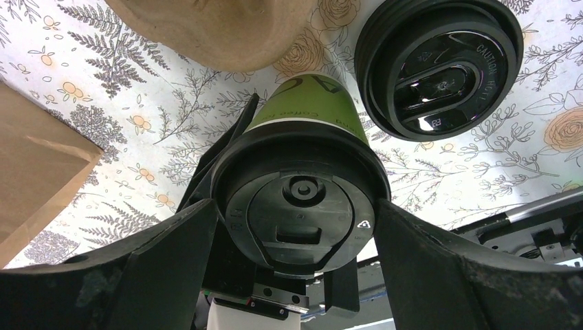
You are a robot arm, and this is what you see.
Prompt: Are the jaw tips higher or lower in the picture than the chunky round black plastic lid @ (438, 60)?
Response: In the picture, the jaw tips appear lower than the chunky round black plastic lid @ (438, 60).

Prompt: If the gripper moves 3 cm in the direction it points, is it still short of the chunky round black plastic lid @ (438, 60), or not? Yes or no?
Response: Yes

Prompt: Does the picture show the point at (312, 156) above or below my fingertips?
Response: The point at (312, 156) appears above the fingertips in the picture.

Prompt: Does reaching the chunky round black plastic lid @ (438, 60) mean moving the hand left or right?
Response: It's right for the chunky round black plastic lid @ (438, 60).

